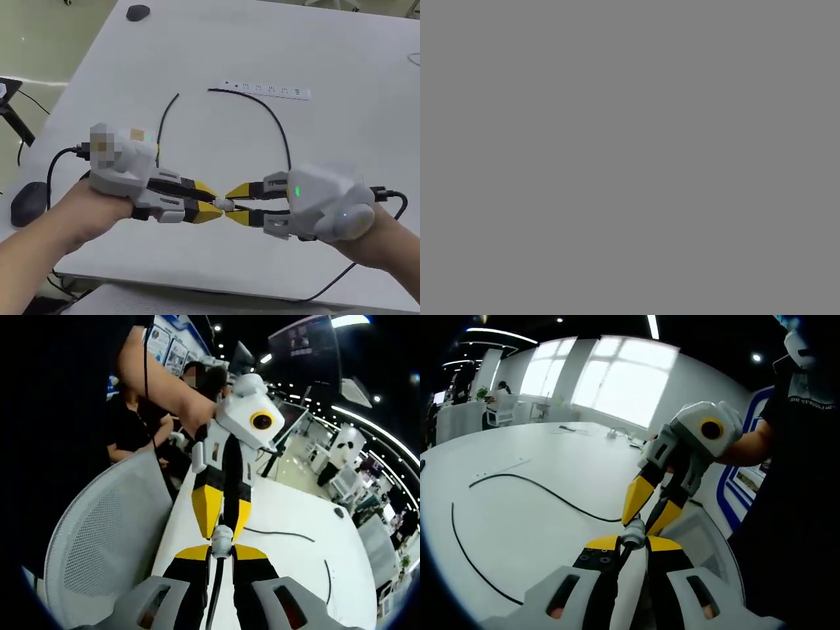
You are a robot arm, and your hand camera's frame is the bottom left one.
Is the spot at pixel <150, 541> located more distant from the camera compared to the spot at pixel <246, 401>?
Yes.
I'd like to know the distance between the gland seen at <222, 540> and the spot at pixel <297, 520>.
503mm.
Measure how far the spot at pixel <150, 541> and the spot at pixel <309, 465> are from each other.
4766mm.
